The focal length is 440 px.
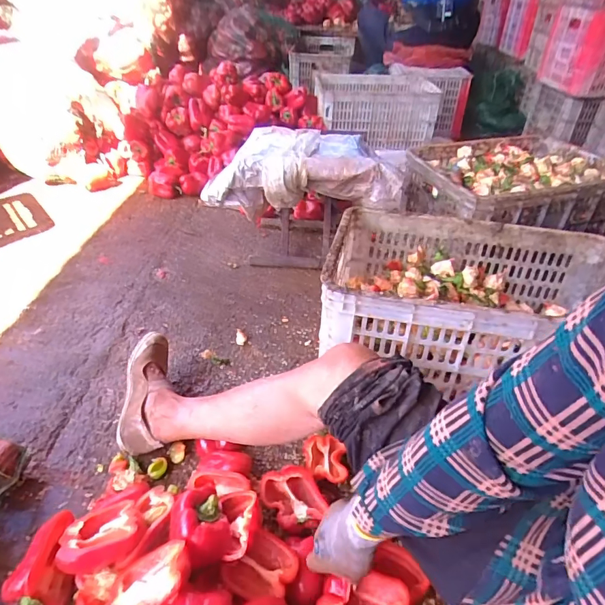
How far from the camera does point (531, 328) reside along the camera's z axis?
595mm

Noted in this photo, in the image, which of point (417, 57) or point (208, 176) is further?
point (417, 57)

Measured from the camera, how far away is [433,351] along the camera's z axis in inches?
26.03

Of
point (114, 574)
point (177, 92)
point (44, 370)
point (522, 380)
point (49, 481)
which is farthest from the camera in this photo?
point (177, 92)

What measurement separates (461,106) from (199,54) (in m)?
1.517

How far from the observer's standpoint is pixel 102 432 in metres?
0.823

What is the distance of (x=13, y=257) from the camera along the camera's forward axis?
1306 millimetres

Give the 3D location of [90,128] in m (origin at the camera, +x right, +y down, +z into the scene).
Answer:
(-0.766, -0.630, 1.577)

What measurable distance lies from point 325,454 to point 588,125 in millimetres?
1950

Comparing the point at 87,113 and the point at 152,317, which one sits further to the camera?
the point at 87,113

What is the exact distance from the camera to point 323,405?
571mm

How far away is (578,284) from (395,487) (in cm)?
72.5

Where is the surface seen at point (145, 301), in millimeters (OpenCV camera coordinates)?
(-411, -3, 1138)

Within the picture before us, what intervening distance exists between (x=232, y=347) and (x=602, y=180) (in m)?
1.036

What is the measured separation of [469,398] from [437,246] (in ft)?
2.039

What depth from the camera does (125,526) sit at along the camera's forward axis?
579mm

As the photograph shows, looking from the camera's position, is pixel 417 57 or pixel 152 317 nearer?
pixel 152 317

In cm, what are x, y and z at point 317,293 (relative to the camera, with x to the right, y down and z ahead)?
(4.0, -2.5, 118.2)

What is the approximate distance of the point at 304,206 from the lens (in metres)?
1.431

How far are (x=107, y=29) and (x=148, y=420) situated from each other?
184.7cm

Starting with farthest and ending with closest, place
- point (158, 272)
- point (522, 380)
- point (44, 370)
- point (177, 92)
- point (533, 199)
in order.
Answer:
point (177, 92) → point (158, 272) → point (533, 199) → point (44, 370) → point (522, 380)

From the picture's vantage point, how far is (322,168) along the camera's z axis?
1.106m

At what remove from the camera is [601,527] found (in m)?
0.268
